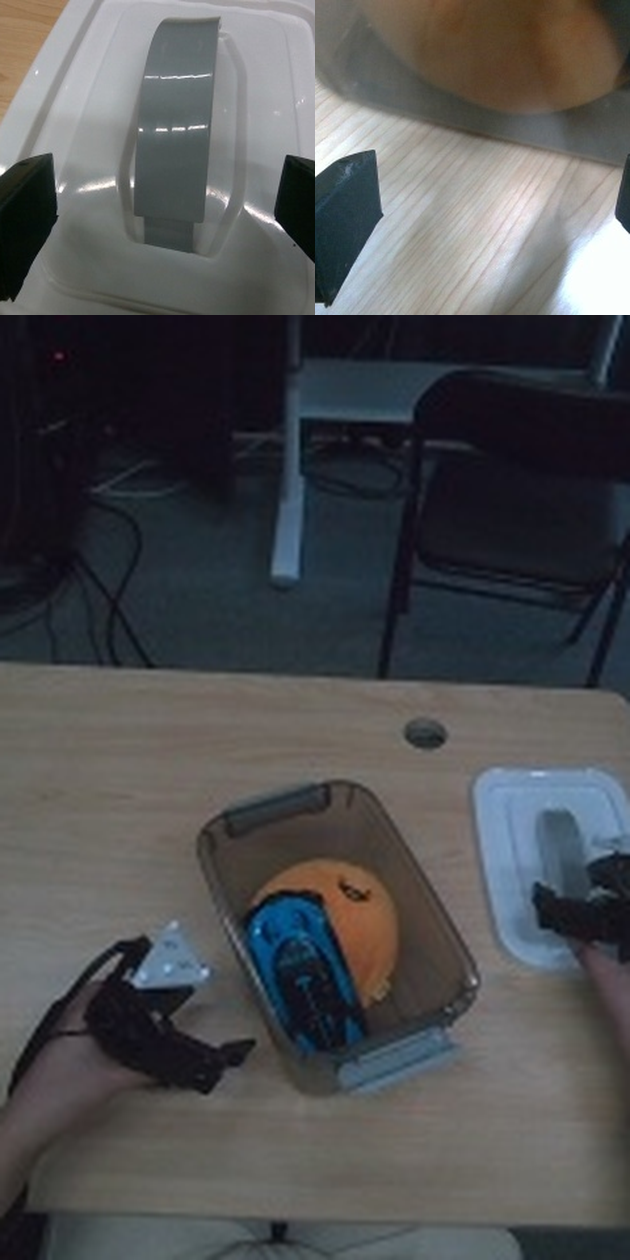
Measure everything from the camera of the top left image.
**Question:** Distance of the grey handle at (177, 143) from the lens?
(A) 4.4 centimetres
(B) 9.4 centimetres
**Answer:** B

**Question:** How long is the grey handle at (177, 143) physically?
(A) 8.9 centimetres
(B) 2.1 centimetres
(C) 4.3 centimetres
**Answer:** A

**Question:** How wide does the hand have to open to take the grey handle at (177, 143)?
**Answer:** 2.4 centimetres

